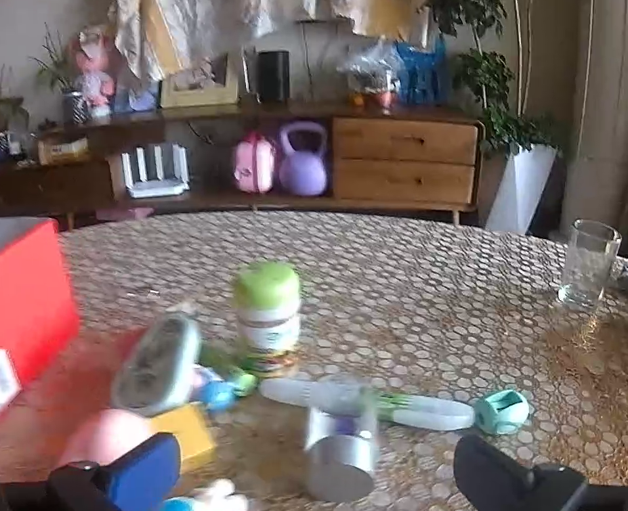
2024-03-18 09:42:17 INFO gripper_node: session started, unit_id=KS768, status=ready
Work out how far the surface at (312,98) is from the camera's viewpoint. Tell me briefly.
179 centimetres.
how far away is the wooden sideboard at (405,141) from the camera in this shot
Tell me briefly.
Maybe 154 centimetres.
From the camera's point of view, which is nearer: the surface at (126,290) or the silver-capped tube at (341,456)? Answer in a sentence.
The closer one is the silver-capped tube at (341,456).
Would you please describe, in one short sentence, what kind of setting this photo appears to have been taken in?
It appears to be a room in a home, with furniture and plants in the background.
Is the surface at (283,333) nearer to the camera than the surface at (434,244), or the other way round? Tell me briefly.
Closer: the surface at (283,333)
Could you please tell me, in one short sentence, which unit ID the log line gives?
The unit ID in the log line is KS768.
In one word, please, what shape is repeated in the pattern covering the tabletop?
Circles
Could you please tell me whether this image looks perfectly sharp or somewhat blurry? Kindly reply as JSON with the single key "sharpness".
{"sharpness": "somewhat blurry"}
